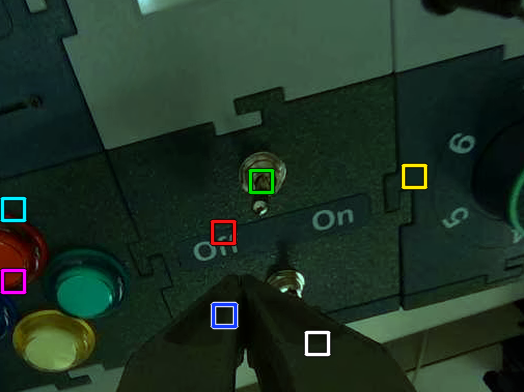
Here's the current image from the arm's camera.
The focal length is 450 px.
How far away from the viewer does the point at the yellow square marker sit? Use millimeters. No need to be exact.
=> 175 mm.
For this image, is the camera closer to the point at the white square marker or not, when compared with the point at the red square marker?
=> Yes.
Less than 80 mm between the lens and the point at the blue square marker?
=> No.
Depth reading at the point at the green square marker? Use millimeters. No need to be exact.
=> 157 mm.
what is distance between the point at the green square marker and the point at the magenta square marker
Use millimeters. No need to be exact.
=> 97 mm.
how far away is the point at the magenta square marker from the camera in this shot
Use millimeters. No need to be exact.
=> 153 mm.
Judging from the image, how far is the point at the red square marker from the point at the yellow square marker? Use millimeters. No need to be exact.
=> 74 mm.
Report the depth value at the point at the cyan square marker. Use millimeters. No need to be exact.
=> 149 mm.
